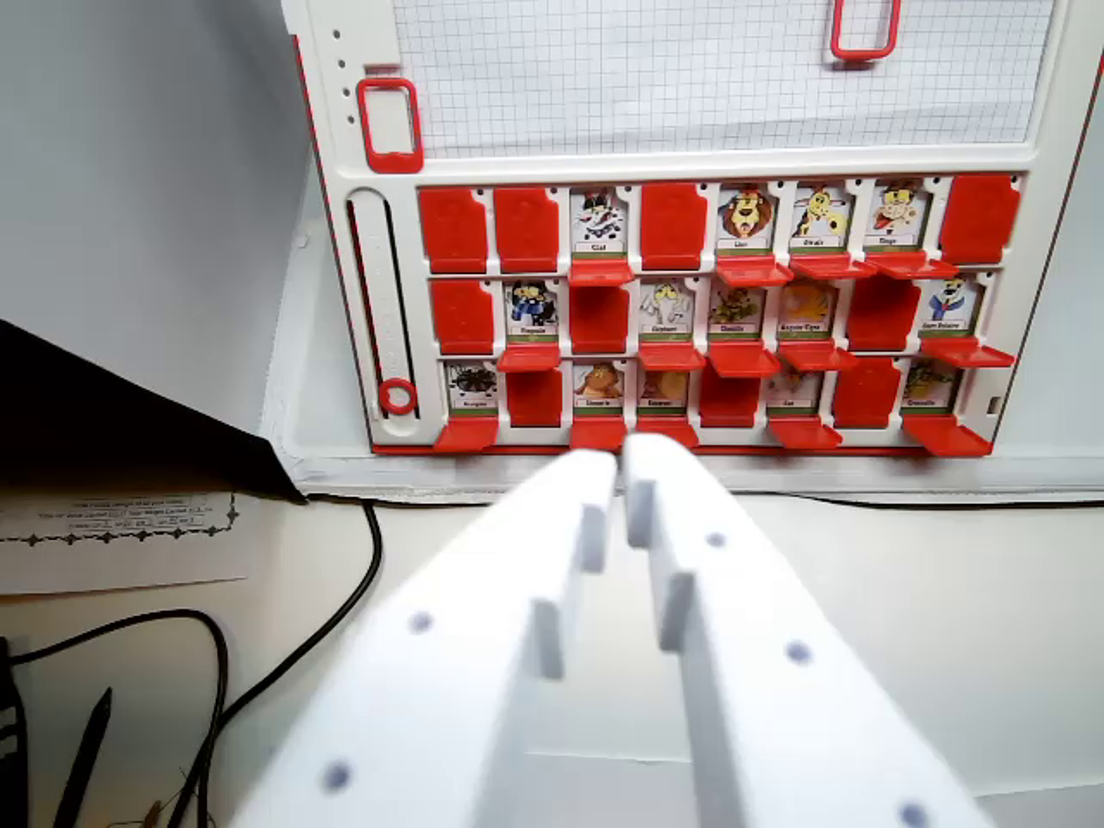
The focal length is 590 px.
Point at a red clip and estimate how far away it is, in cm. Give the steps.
Location: (385, 163)
Opposite edges: (363, 129), (418, 122)
Size in pixels = sqrt((418 - 363)^2 + (129 - 122)^2) = 55 px
Actual size ≈ 2.3 cm
Distance from the camera = focal length * actual size / size in pixels = 590 * 2.3 / 55 = 24.7 cm
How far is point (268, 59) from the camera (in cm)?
33.5
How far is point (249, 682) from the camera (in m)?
0.287
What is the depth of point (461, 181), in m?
0.251
